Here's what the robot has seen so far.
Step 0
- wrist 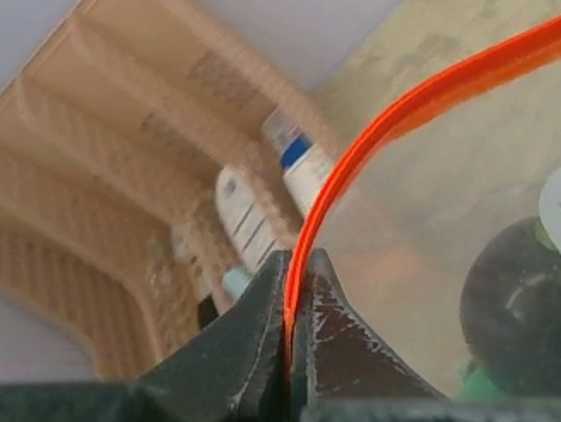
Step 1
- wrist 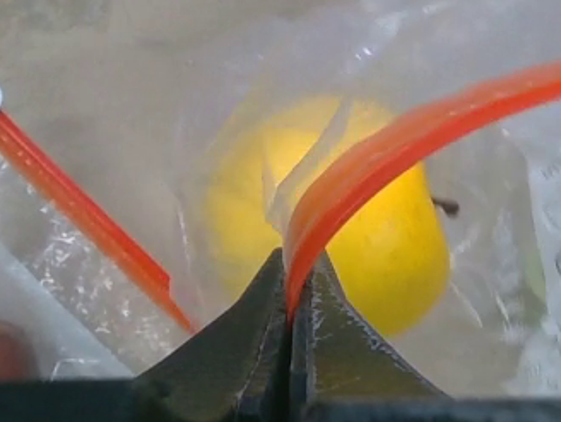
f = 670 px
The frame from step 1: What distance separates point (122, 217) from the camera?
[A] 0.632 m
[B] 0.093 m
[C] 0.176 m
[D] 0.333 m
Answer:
[D]
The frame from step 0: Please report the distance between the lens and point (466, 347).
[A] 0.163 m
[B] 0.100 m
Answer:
[A]
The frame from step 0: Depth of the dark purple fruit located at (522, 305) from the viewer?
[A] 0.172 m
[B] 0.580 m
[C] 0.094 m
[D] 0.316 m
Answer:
[A]
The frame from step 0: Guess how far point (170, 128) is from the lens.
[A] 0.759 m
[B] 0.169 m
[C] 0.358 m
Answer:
[A]
